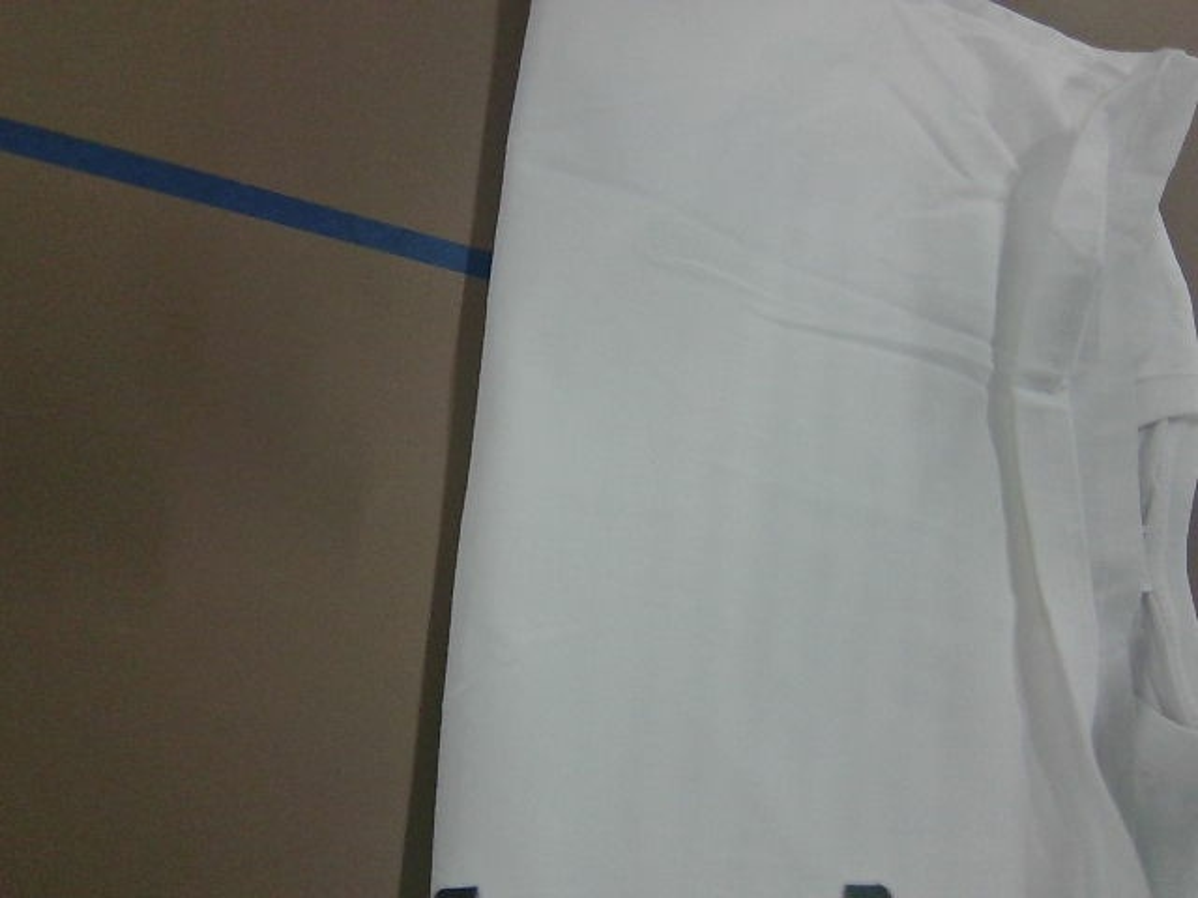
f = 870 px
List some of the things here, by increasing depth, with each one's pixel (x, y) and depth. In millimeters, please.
- blue tape strip: [21, 139], 252 mm
- white cloth: [833, 461], 339 mm

